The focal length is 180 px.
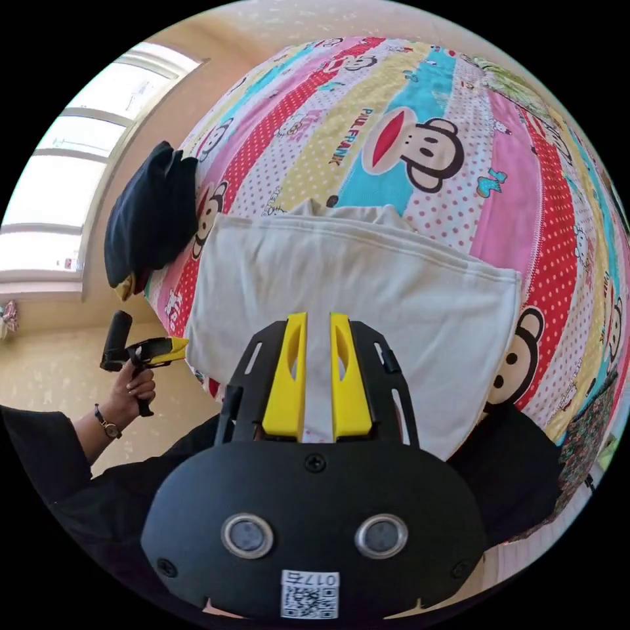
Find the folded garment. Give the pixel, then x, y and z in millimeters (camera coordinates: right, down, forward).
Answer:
[354,283], at (52, -48, 225)

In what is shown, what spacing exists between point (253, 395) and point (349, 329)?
6.2cm

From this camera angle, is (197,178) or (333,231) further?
(197,178)

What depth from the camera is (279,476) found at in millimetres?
41

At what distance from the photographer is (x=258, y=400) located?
0.225ft

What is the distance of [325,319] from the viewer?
241 millimetres

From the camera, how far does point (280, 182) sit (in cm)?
29.6

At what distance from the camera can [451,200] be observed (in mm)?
192

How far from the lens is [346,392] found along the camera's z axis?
0.072m

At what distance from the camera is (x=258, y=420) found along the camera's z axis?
6.2cm

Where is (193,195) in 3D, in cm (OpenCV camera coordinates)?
(-36.9, -38.9, 42.0)

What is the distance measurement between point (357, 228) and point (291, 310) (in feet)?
0.468

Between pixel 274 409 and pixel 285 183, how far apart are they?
376mm

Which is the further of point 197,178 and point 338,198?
point 197,178

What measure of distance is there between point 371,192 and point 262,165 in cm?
26.0

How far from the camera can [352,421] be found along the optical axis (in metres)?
0.061

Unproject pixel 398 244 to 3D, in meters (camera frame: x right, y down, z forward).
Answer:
(0.109, -0.098, 0.207)

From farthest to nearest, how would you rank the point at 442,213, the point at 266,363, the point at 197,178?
the point at 197,178, the point at 442,213, the point at 266,363
